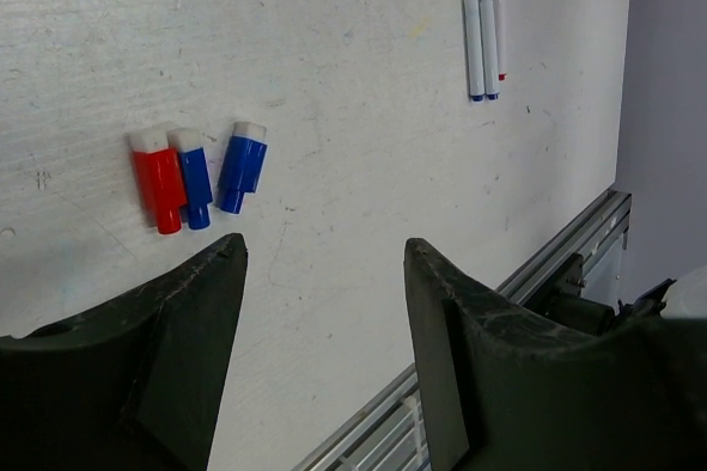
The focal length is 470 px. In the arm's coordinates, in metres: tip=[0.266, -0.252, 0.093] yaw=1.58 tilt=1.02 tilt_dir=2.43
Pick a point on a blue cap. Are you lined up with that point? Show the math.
Blue cap: pixel (192, 179)
Going straight down, the gripper lands at: (209, 214)
Error right in the image ≈ -0.008 m
Error up in the image ≈ 0.016 m
Image right, in the arm's axes = (cos(yaw), sin(yaw)) = (cos(1.58), sin(1.58)) = (-0.009, 1.000)
Image up, in the arm's axes = (-sin(yaw), cos(yaw)) = (-1.000, -0.009)
Move = error right × image right + error up × image up = -0.008 × (-0.009, 1.000) + 0.016 × (-1.000, -0.009) = (-0.016, -0.008) m
New position = tip + move = (0.266, -0.252) + (-0.016, -0.008) = (0.250, -0.260) m
Distance to move = √((-0.016)² + (-0.008)²) = 0.018 m
Lined up (within 0.02 m)? 0.018 < 0.02, so yes
